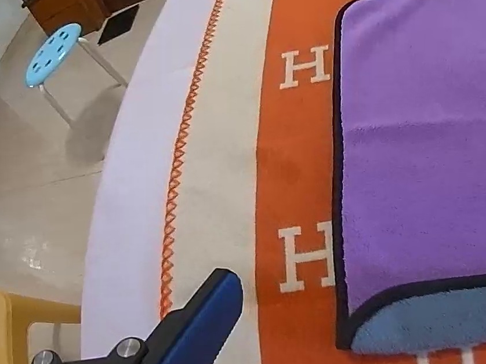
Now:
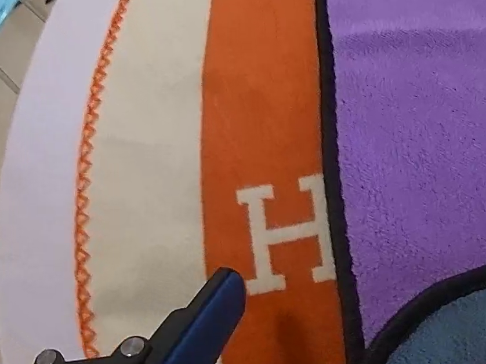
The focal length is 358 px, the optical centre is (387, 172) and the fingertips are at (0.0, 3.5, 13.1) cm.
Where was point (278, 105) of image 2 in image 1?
[305, 174]
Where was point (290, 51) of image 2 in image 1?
[315, 138]
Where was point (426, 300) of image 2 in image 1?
[381, 297]
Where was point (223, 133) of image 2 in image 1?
[270, 191]
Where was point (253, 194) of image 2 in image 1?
[288, 232]
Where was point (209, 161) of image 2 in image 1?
[260, 209]
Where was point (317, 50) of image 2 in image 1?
[332, 138]
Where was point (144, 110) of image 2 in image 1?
[215, 173]
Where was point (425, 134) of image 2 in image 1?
[397, 196]
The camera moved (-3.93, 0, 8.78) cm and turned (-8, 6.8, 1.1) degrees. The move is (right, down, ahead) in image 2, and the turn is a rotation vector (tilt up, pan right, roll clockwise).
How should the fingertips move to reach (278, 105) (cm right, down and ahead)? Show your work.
In image 1: (305, 174)
Lens distortion: too large to triangulate
Depth ~ 16.3 cm
Right of the camera ~ -5.2 cm
Down from the camera ~ -3.2 cm
From the fingertips = (right, down, depth) - fingertips = (-5.2, -3.2, 16.3) - (0.0, 3.5, 13.1) = (-5.2, -6.7, 3.2) cm
Would the fingertips close on that exact spot? no
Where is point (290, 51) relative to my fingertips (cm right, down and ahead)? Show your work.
In image 1: (315, 138)
Lens distortion: too large to triangulate
Depth ~ 17.4 cm
Right of the camera ~ -5.1 cm
Down from the camera ~ -6.3 cm
From the fingertips = (right, down, depth) - fingertips = (-5.1, -6.3, 17.4) - (0.0, 3.5, 13.1) = (-5.1, -9.8, 4.3) cm
Would the fingertips close on that exact spot? no
